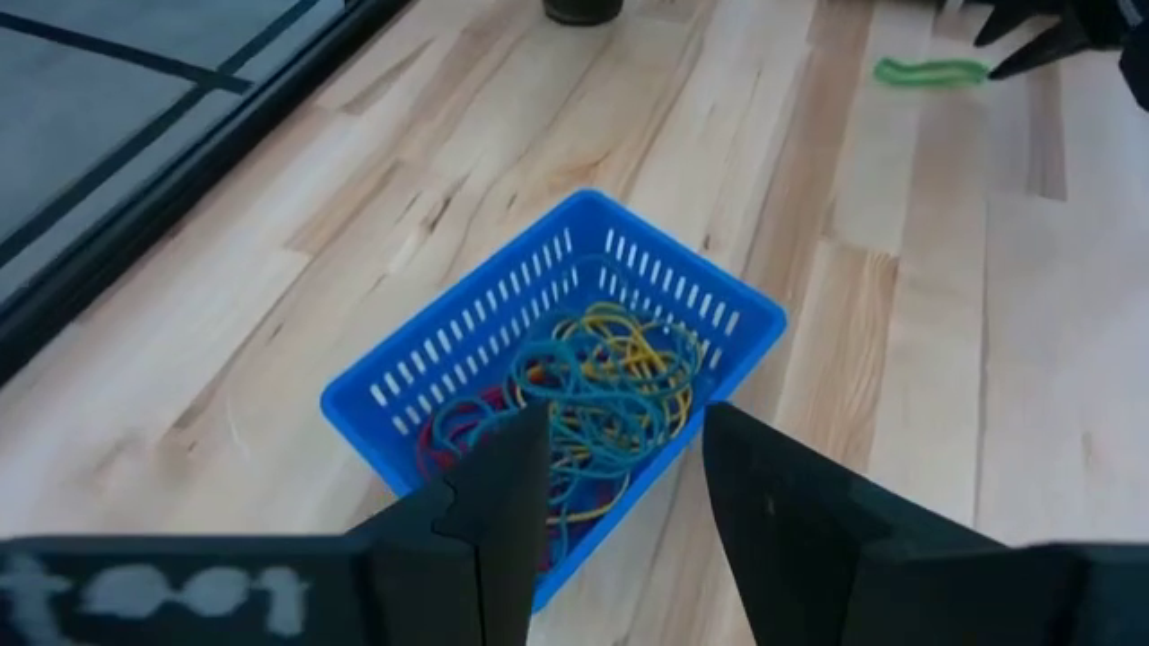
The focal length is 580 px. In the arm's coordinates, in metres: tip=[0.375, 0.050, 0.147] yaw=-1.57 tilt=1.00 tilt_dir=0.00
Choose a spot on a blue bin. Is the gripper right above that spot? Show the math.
Blue bin: pixel (412, 374)
Spot straight below the gripper: (604, 606)
Error right in the image: about -0.081 m
Error up in the image: about 0.082 m
Image right, in the arm's axes = (cos(yaw), sin(yaw)) = (cos(-1.57), sin(-1.57)) = (0.001, -1.000)
Image up, in the arm's axes = (-sin(yaw), cos(yaw)) = (1.000, 0.001)
Move = error right * image right + error up * image up = -0.081 * (0.001, -1.000) + 0.082 * (1.000, 0.001) = (0.082, 0.081) m
Goal = tip + move = (0.375, 0.050) + (0.082, 0.081) = (0.457, 0.131) m
Length of the move = sqrt(0.082^2 + 0.081^2) = 0.115 m
Lined up (within 0.02 m)? 0.115 >= 0.02, so no
